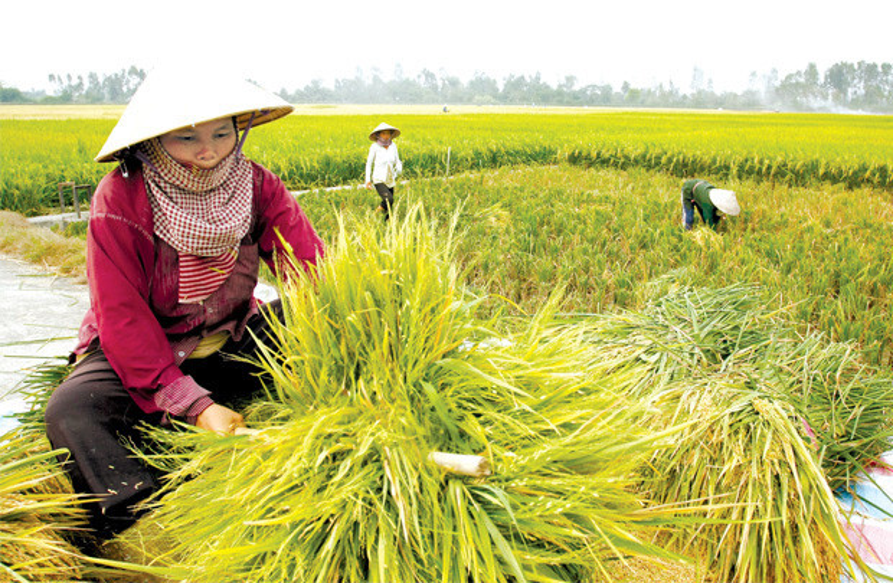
At what distance from the camera does the pink plaid scarf located at (x=199, y=215) appear in metres?
1.69 m
At what distance from the camera does the point at (x=228, y=330) appear in metres?
1.87 m
At what distance from the camera does the red long-sleeve shirt located at (x=153, y=287) appear in metres?
1.72 m
At what distance from the camera does the conical straw hat located at (x=189, y=105) appear in metres?
1.57 m
At what distance from the camera does the point at (x=143, y=406) appear in metres?
1.66 m
